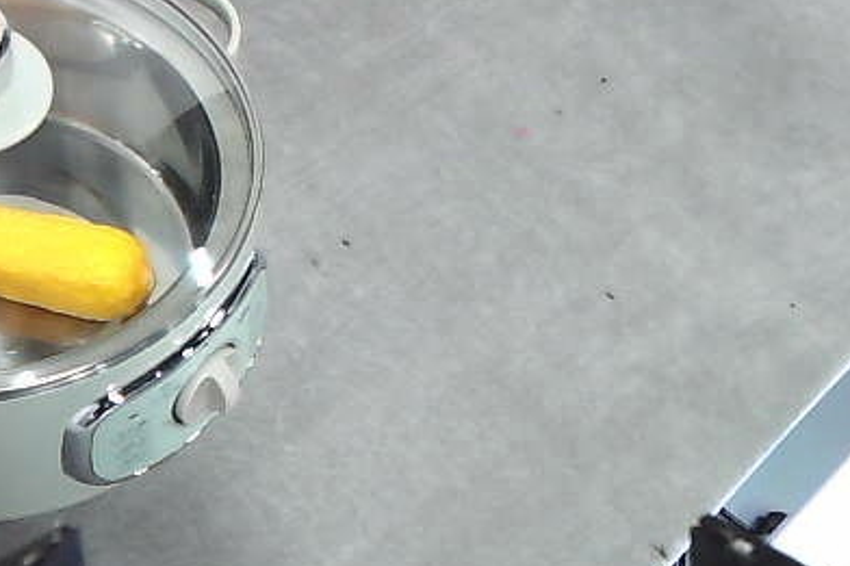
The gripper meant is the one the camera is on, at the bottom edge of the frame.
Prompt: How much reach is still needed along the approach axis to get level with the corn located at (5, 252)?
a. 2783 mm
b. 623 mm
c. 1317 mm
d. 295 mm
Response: d

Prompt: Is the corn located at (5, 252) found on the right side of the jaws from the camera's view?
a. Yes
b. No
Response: b

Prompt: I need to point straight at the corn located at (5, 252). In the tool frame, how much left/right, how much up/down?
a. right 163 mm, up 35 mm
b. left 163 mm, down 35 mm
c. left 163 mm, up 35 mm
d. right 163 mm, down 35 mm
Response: b

